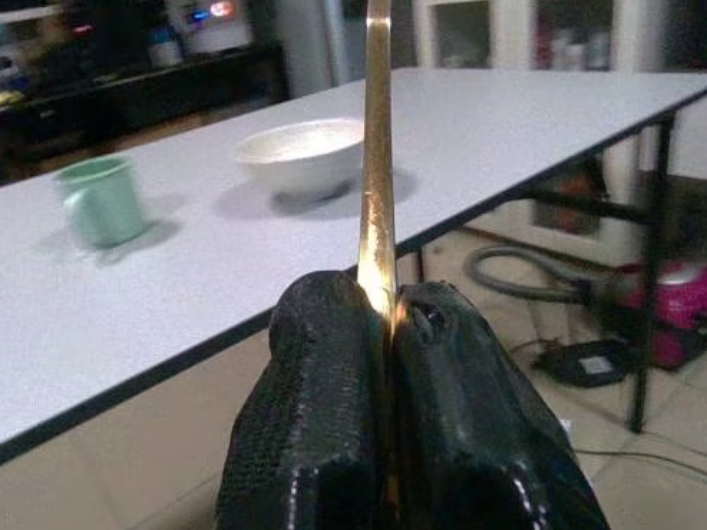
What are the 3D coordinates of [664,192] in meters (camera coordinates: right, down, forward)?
(0.484, -0.113, 0.922)

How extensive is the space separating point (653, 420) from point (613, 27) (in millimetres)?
838

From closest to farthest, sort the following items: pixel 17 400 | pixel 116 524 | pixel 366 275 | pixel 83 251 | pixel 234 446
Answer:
pixel 234 446
pixel 366 275
pixel 17 400
pixel 83 251
pixel 116 524

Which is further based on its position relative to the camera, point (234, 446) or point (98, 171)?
point (98, 171)

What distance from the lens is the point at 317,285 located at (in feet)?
0.293

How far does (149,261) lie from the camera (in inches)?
20.62

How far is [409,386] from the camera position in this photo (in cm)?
7.2

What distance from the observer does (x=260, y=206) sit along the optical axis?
603mm

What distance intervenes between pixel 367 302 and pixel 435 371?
0.021 m

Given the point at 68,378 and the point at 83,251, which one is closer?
the point at 68,378

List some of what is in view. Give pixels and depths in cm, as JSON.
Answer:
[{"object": "gold spoon", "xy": [376, 88], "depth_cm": 12.2}]

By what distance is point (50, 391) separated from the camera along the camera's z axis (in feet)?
1.208

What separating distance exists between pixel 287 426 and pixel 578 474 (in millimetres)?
31

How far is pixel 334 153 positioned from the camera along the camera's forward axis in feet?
1.783

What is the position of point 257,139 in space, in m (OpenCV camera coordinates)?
(-0.106, -0.138, 0.637)

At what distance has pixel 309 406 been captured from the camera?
62 mm

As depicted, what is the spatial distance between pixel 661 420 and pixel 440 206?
85.4 cm

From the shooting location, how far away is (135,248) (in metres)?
0.550
